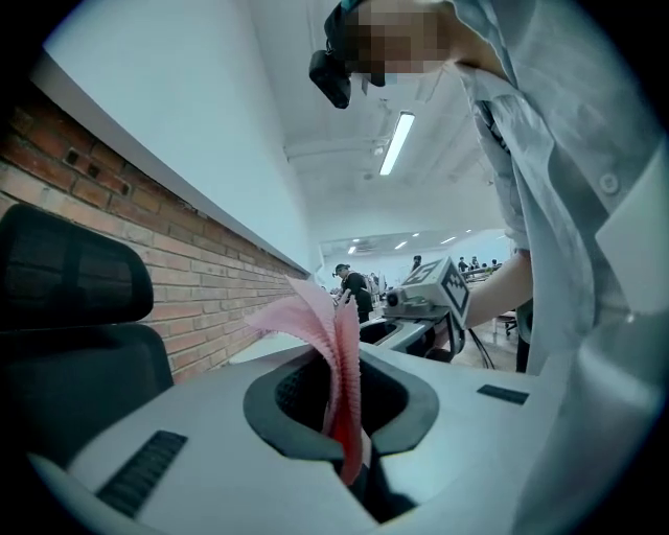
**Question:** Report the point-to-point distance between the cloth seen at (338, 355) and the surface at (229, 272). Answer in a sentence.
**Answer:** The surface at (229, 272) lies at a distance from the cloth seen at (338, 355) of about 42.1 inches.

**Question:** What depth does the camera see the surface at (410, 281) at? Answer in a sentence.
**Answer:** The surface at (410, 281) appears at a camera distance of 7.8 inches.

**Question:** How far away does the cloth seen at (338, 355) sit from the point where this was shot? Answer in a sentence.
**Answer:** The cloth seen at (338, 355) has a depth from the camera of 3.3 inches.

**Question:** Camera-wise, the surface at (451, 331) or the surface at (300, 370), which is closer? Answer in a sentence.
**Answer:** In the comparison between the surface at (451, 331) and the surface at (300, 370), the closer to the camera is the surface at (300, 370).

